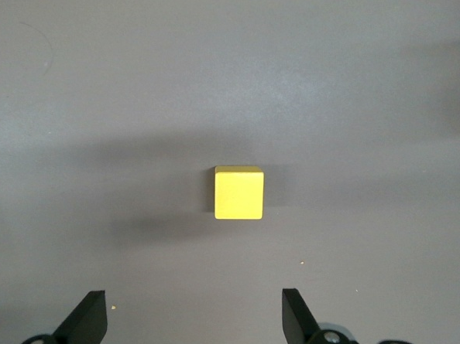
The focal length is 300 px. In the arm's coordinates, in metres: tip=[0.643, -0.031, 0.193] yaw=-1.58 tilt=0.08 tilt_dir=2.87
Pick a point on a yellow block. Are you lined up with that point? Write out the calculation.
Yellow block: pixel (238, 200)
Spot straight below the gripper: (206, 204)
Offset right in the picture ≈ 0.035 m
Offset up in the picture ≈ 0.016 m
Picture right, in the arm's axes = (cos(yaw), sin(yaw)) = (cos(-1.58), sin(-1.58)) = (-0.009, -1.000)
Picture up, in the arm's axes = (-sin(yaw), cos(yaw)) = (1.000, -0.009)
Move = offset right × picture right + offset up × picture up = 0.035 × (-0.009, -1.000) + 0.016 × (1.000, -0.009) = (0.016, -0.035) m
Goal = tip + move = (0.643, -0.031) + (0.016, -0.035) = (0.659, -0.066) m
Length of the move = √(0.016² + (-0.035)²) = 0.038 m
Lined up (within 0.02 m)? 0.038 ≥ 0.02, so no
